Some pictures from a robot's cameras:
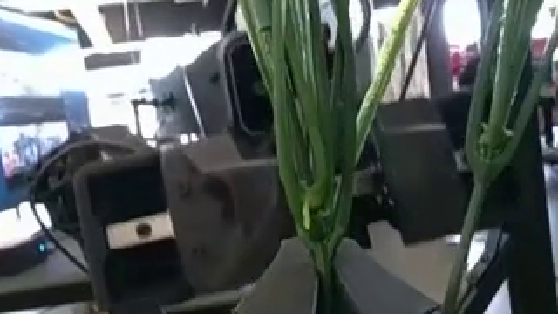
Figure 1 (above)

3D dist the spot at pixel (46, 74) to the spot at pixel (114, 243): 1.23 m.
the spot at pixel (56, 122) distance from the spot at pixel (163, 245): 1.21 m.
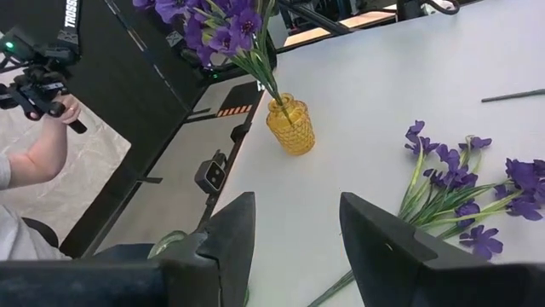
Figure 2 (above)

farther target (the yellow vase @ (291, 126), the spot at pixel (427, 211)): The yellow vase @ (291, 126).
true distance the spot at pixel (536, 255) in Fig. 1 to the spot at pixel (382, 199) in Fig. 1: 0.38 m.
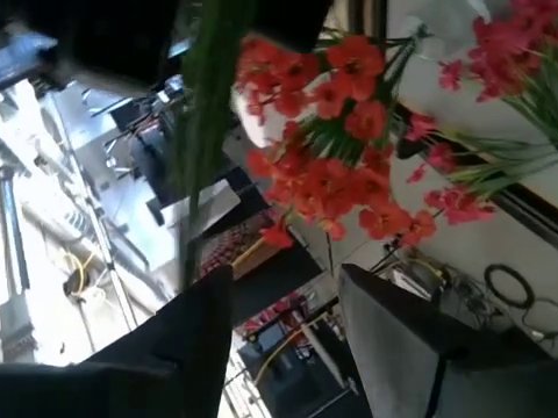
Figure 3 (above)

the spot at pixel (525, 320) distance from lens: 2.16 m.
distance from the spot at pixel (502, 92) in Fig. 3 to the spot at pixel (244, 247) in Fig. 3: 4.95 m.
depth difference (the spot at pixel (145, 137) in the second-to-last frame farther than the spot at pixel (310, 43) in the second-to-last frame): 1.63 m.
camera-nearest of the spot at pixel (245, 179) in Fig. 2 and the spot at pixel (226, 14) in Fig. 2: The spot at pixel (226, 14) in Fig. 2.
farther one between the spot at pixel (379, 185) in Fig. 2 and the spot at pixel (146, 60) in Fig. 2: The spot at pixel (146, 60) in Fig. 2.
